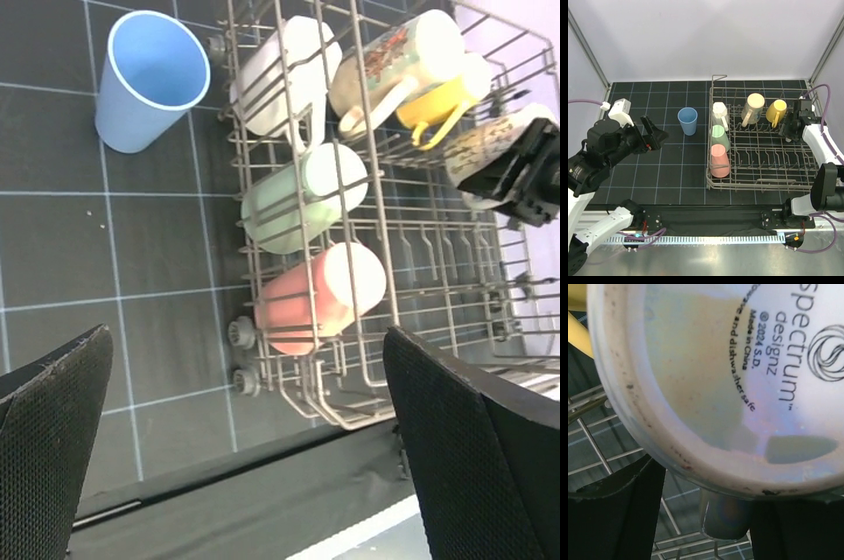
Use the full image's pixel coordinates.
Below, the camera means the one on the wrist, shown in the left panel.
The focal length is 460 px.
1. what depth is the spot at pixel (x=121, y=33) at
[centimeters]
The camera is 37.0 cm from the spot at pixel (x=121, y=33).
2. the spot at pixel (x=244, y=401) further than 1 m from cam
no
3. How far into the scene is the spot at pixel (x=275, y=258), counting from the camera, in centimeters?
I'd estimate 55.7 cm.
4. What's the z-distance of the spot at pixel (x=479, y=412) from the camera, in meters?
0.091 m or so.
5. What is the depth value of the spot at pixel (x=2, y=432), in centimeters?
8.2 cm from the camera.
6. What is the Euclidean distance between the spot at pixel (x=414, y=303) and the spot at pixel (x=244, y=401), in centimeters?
Roughly 30.7 cm in a straight line.
